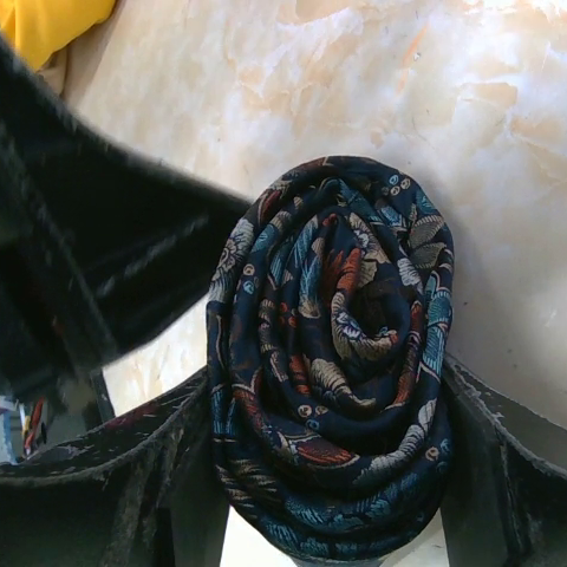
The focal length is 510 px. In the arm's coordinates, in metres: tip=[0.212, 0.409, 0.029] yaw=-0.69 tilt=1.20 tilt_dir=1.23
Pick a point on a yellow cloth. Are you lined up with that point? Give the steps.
Yellow cloth: at (39, 24)
Going straight down, the gripper lands at: (337, 357)
Error right in the image ≈ -0.246 m
Error up in the image ≈ 0.225 m
Image right, in the arm's axes = (cos(yaw), sin(yaw)) = (cos(-0.69), sin(-0.69)) = (0.771, -0.637)
Image up, in the arm's axes = (-sin(yaw), cos(yaw)) = (0.637, 0.771)
Move = error right × image right + error up × image up = -0.246 × (0.771, -0.637) + 0.225 × (0.637, 0.771) = (-0.046, 0.330) m
Target = tip + move = (0.212, 0.409) + (-0.046, 0.330) = (0.166, 0.739) m
Distance to move = √((-0.046)² + 0.330²) = 0.333 m
Lined up (within 0.02 m)? 0.333 ≥ 0.02, so no
